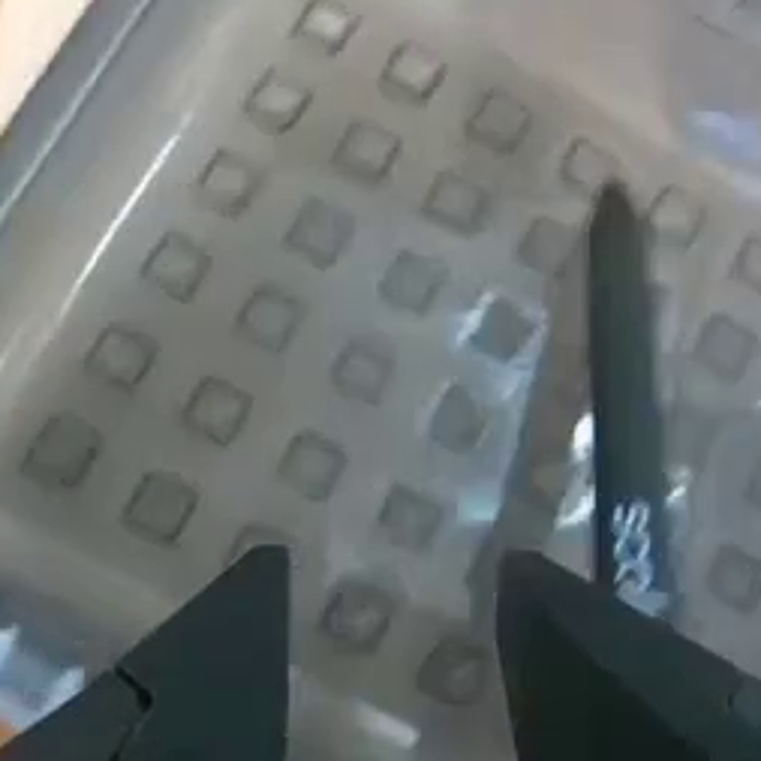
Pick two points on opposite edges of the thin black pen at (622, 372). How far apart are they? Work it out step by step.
True size ≈ 6.8 cm
Edges: (611, 184), (635, 587)
Size in the image = √((635 − 611)² + (587 − 184)²) = 404 px
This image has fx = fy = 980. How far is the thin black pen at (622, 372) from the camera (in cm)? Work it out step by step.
Depth = focal length × true size ÷ size in the image = 980 × 6.8 ÷ 404 = 16.5 cm
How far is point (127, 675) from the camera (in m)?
0.074
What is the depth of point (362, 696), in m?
0.140
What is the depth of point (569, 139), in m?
0.167
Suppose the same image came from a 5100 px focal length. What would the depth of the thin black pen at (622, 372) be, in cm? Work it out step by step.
Depth = focal length × true size ÷ size in the image = 5100 × 6.8 ÷ 404 = 85.8 cm
